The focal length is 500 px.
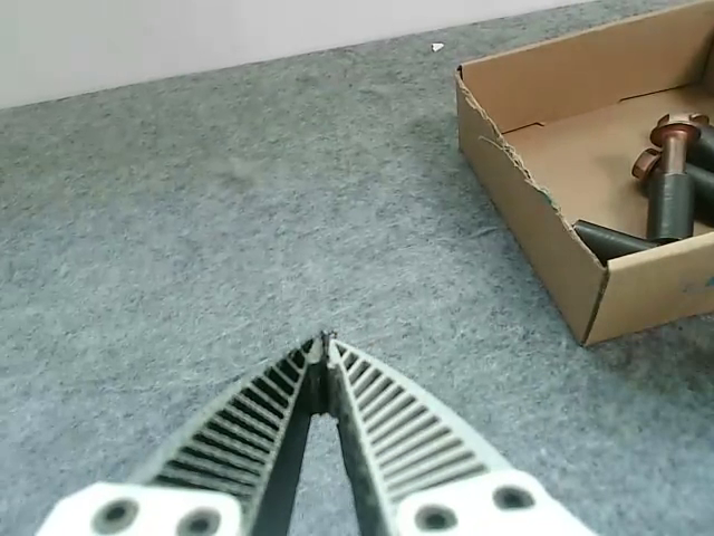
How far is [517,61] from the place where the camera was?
26.9cm

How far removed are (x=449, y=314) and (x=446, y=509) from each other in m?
0.159

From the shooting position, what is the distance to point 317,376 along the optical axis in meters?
0.120

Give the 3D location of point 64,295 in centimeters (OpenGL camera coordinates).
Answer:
(-16.5, -1.6, -28.4)

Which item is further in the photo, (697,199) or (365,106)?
(365,106)

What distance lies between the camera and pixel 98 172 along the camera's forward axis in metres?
0.359

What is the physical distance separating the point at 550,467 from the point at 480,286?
0.278 feet

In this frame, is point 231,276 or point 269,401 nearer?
point 269,401

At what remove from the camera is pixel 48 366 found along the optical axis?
253mm

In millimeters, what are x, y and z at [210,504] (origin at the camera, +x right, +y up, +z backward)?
(-21, -35, -74)

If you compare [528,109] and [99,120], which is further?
[99,120]

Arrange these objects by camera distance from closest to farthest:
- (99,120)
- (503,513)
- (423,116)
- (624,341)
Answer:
(503,513), (624,341), (423,116), (99,120)

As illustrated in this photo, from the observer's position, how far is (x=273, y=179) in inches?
12.52

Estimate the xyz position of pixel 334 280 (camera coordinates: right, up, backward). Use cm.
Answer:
(-1.2, -0.7, -25.5)

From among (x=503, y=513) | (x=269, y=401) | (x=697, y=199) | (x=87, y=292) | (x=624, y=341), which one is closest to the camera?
(x=503, y=513)

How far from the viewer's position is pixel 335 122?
0.346m

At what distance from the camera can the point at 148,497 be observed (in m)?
0.074

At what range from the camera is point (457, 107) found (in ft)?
0.917

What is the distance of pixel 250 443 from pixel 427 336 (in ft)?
0.465

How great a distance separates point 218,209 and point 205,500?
0.827 ft

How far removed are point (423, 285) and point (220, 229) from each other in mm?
128

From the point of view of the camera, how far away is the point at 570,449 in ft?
0.602

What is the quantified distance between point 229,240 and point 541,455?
19.4 centimetres
